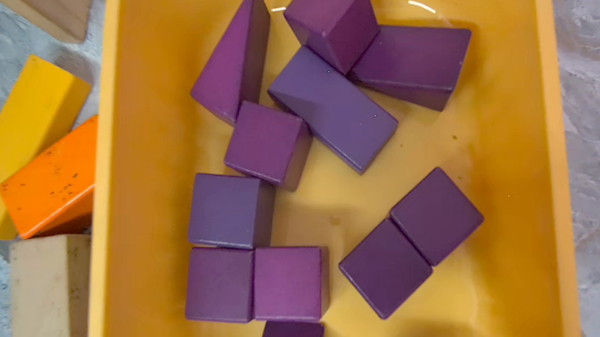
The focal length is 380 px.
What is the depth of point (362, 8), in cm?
17.5
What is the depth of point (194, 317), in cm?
16.6
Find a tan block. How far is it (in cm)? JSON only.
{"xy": [49, 263], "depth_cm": 17.7}
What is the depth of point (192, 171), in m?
0.190
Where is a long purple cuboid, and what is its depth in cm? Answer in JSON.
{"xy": [310, 90], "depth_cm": 18.6}
